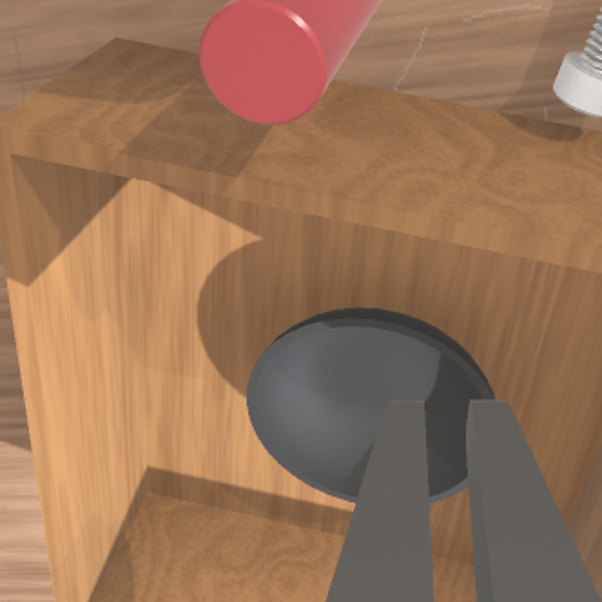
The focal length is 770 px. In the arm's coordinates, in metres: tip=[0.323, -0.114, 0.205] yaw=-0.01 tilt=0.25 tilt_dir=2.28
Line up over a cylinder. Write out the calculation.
Cylinder: pixel (300, 19)
Spot straight below the gripper: (484, 134)
Error right in the picture ~ -0.029 m
Error up in the picture ~ 0.056 m
Picture right, in the arm's axes = (cos(yaw), sin(yaw)) = (cos(-0.01), sin(-0.01)) = (1.000, -0.010)
Picture up, in the arm's axes = (-sin(yaw), cos(yaw)) = (0.010, 1.000)
Move = error right * picture right + error up * picture up = -0.029 * (1.000, -0.010) + 0.056 * (0.010, 1.000) = (-0.028, 0.056) m
Goal = tip + move = (0.323, -0.114) + (-0.028, 0.056) = (0.295, -0.058) m
Length of the move = sqrt((-0.028)**2 + 0.056**2) = 0.063 m
Lined up before moving (within 0.02 m)? 0.063 >= 0.02, so no
